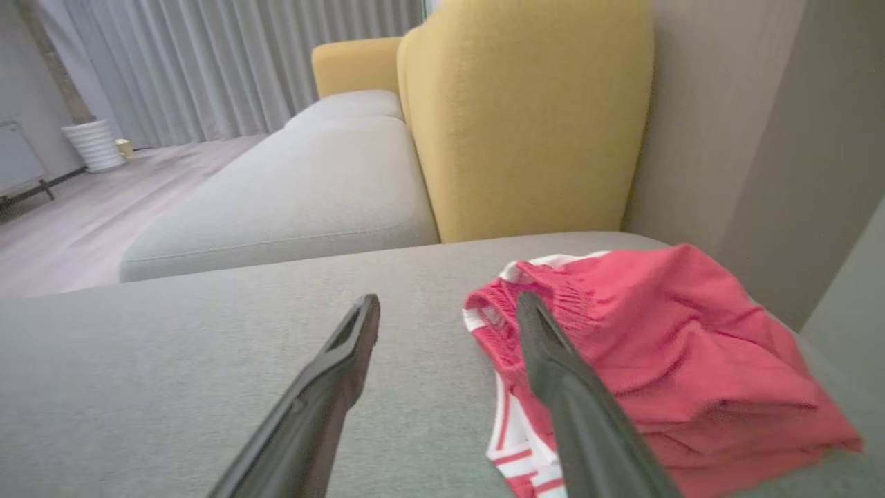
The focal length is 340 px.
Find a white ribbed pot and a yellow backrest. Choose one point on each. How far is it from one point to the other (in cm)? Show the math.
White ribbed pot: at (90, 135), depth: about 251.4 cm
Yellow backrest: at (523, 70), depth: about 42.4 cm
Gap across the image: about 296.8 cm
Depth gap = 251.4 - 42.4 = 209.0 cm
Distance = sqrt(gap across the image^2 + depth gap^2) = sqrt(296.8^2 + 209.0^2) = 363.0 cm
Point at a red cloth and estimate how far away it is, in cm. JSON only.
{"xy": [693, 357], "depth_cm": 17.1}
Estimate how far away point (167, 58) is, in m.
2.946
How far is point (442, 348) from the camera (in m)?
0.269
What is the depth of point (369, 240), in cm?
57.7
